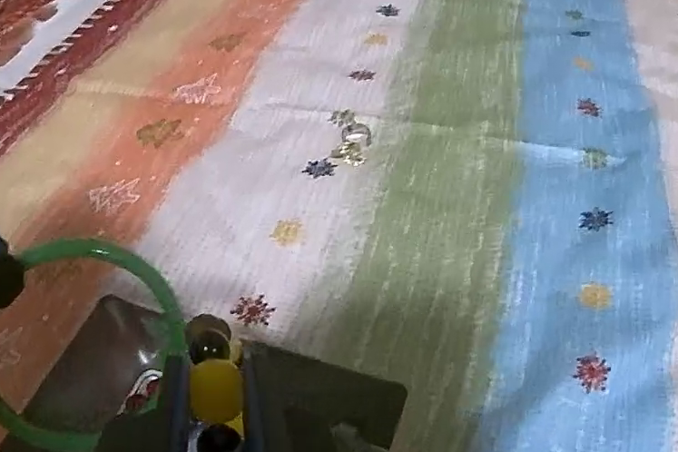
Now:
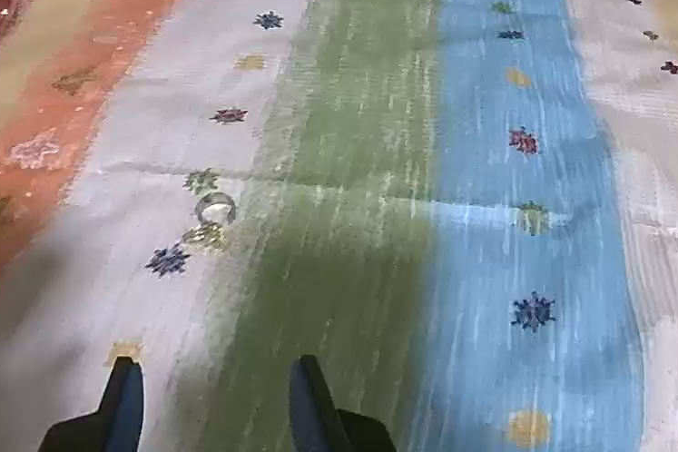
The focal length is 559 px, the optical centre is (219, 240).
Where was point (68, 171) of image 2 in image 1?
[230, 105]
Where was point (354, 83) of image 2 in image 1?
[457, 59]
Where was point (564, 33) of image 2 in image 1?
[623, 36]
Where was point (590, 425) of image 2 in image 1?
[641, 295]
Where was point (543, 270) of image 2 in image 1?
[603, 193]
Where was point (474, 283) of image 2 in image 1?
[551, 197]
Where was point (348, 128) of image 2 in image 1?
[455, 89]
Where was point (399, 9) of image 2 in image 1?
[492, 10]
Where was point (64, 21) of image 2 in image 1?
out of view
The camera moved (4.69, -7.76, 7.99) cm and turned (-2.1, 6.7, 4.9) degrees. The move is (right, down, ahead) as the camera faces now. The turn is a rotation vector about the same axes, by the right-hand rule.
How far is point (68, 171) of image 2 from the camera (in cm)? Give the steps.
Match in image 1: (230, 105)
Lens distortion: small
With the camera's turn undone = (230, 105) rotated by (2.1, -6.7, -4.9) degrees = (152, 85)
Disparity in y = 85 - 171 = -86 px
Pixels from centre = 85 - 240 = -155 px
Depth = (focal length * move down - pixels from centre * move ahead) / disparity = (559 * (-7.76) - (-155) * 7.99) / (-86) = (-4337.84 - (-1238.45)) / (-86) = -3099.39 / (-86) = 36.0 cm
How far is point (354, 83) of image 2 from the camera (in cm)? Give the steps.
Match in image 1: (457, 59)
Lens distortion: too large to triangulate
Depth ≈ 36.3 cm
